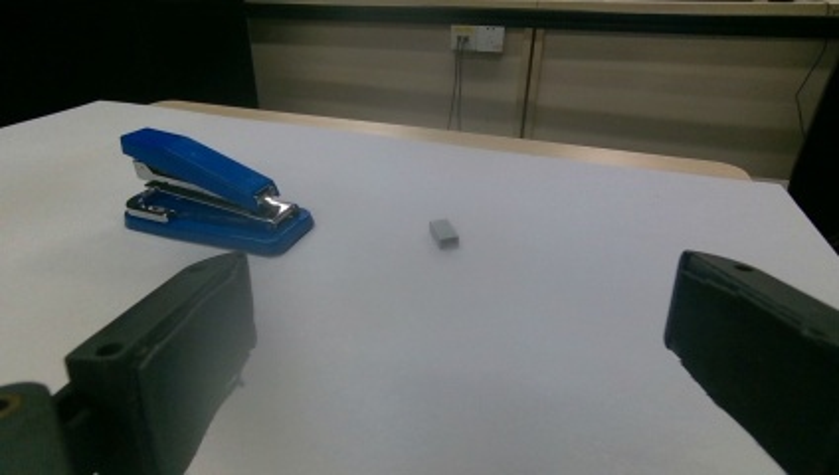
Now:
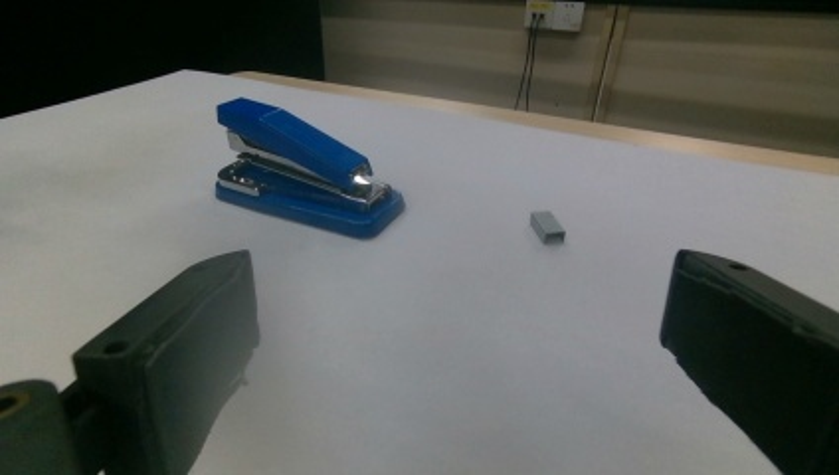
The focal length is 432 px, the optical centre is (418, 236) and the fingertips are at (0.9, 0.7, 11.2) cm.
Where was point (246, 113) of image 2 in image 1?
[152, 143]
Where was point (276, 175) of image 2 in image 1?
[185, 201]
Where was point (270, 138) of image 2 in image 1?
[176, 165]
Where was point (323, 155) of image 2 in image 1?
[229, 179]
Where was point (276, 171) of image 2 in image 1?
[185, 197]
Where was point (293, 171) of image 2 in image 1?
[203, 196]
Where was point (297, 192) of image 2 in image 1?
[207, 217]
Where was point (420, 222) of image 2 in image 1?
[327, 237]
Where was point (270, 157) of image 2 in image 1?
[179, 184]
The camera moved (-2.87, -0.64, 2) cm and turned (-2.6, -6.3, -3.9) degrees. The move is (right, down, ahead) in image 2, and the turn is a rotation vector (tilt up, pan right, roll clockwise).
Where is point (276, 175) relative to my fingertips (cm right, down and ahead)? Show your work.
In image 1: (185, 201)
Lens distortion: small
Corrected for the turn = (185, 201) rotated by (2.6, 6.3, 3.9) degrees = (245, 170)
Shift in x = 245 − 276 = -31 px
Pixels from centre = 245 − 418 = -173 px
Depth = (focal length × move right − pixels from centre × move ahead) / shift = (432 × (-2.87) − (-173) × 2) / (-31) = (-1239.84 − (-346)) / (-31) = -893.84 / (-31) = 28.8 cm
Right of the camera = (x − centre x) × depth / focal length = (276 − 418) × 28.8 / 432 = -9.5 cm
Down from the camera = (y − centre y) × depth / focal length = (175 − 236) × 28.8 / 432 = -4.1 cm
From the fingertips = (right, down, depth) − fingertips = (-9.5, -4.1, 28.8) − (0.9, 0.7, 11.2) = (-10.4, -4.8, 17.6) cm
If I closed now, would that point be between the fingertips? no
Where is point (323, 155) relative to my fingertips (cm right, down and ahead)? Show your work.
In image 1: (229, 179)
Lens distortion: small
Corrected for the turn = (229, 179) rotated by (2.6, 6.3, 3.9) degrees = (287, 151)
Shift in x = 287 − 323 = -36 px
Pixels from centre = 287 − 418 = -131 px
Depth = (focal length × move right − pixels from centre × move ahead) / shift = (432 × (-2.87) − (-131) × 2) / (-36) = (-1239.84 − (-262)) / (-36) = -977.84 / (-36) = 27.2 cm
Right of the camera = (x − centre x) × depth / focal length = (323 − 418) × 27.2 / 432 = -6.0 cm
Down from the camera = (y − centre y) × depth / focal length = (155 − 236) × 27.2 / 432 = -5.1 cm
From the fingertips = (right, down, depth) − fingertips = (-6.0, -5.1, 27.2) − (0.9, 0.7, 11.2) = (-6.9, -5.8, 16.0) cm
If I closed now, would that point be between the fingertips? no
